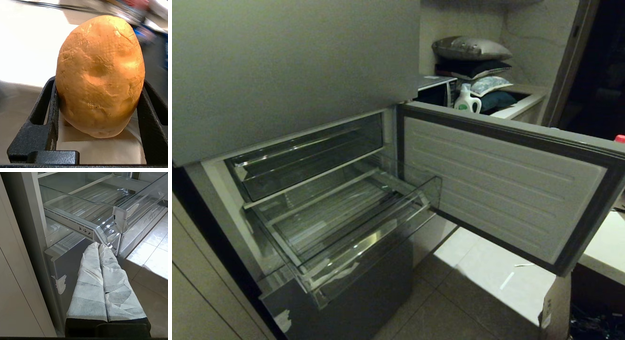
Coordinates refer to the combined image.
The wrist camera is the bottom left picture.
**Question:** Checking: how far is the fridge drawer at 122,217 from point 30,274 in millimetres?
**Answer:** ~377 mm.

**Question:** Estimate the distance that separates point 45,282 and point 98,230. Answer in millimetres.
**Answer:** ~324 mm.

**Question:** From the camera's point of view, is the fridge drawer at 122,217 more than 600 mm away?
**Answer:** No.

